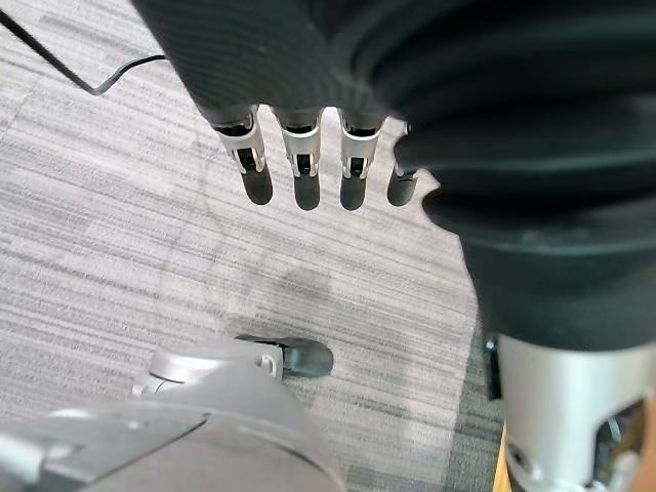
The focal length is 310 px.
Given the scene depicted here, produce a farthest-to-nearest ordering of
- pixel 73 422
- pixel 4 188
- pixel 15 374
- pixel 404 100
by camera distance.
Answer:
pixel 4 188, pixel 15 374, pixel 73 422, pixel 404 100

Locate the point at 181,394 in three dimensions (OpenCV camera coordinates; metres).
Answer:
(-0.090, 0.080, 0.179)

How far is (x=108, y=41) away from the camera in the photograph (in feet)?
1.869

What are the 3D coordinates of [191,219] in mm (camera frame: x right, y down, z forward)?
(-260, -63, 552)

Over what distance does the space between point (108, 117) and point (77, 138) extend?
6.3 centimetres

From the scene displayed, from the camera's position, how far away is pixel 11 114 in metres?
0.515

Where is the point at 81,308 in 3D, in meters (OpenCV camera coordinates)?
(-0.405, 0.083, 0.491)

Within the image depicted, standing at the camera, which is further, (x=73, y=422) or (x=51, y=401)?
(x=51, y=401)

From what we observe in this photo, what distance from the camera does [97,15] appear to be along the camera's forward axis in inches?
22.60

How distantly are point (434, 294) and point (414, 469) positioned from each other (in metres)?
0.318

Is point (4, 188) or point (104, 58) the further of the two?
point (104, 58)

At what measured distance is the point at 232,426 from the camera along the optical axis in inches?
5.35

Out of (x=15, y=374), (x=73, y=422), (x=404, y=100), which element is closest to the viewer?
(x=404, y=100)

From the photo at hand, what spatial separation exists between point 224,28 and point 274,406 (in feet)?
0.608

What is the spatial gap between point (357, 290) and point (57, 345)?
488mm

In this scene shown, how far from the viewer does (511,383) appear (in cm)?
5.4

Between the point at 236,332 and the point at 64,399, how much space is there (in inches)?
10.30

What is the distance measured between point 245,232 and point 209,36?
523 mm

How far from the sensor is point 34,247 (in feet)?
1.611

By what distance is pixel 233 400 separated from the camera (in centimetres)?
17.8

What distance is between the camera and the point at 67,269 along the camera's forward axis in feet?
1.628

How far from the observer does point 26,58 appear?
535 millimetres

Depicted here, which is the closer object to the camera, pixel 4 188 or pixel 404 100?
pixel 404 100
